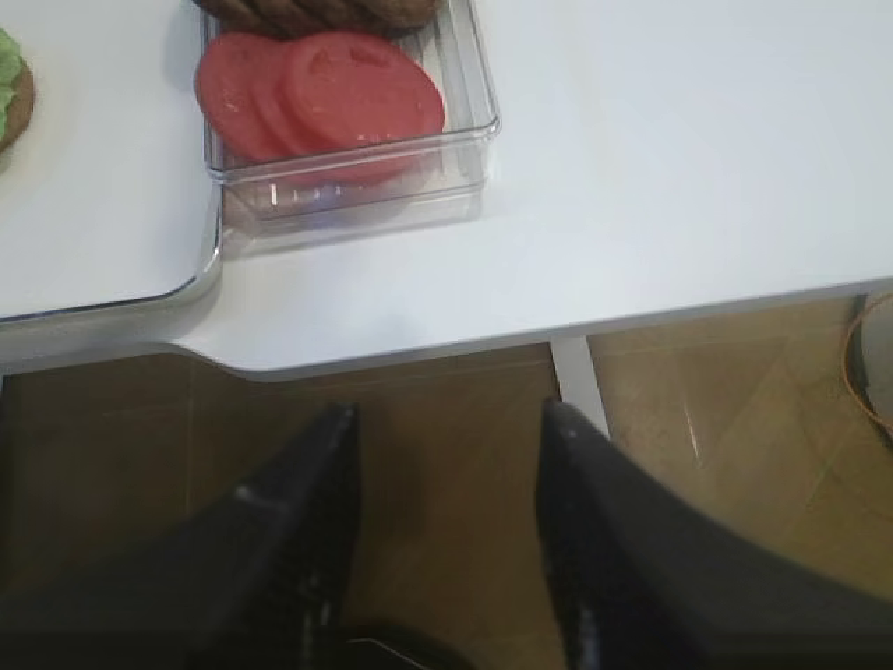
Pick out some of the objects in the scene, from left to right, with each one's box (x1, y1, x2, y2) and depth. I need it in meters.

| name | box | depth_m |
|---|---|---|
| brown patty | [0, 66, 36, 152] | 0.370 |
| white tray | [0, 0, 219, 325] | 0.353 |
| green lettuce | [0, 28, 22, 138] | 0.366 |
| red tomato slice | [197, 32, 289, 162] | 0.320 |
| clear plastic container | [205, 0, 500, 254] | 0.334 |
| red tomato slice | [251, 43, 314, 156] | 0.314 |
| red tomato slice | [282, 31, 445, 149] | 0.328 |

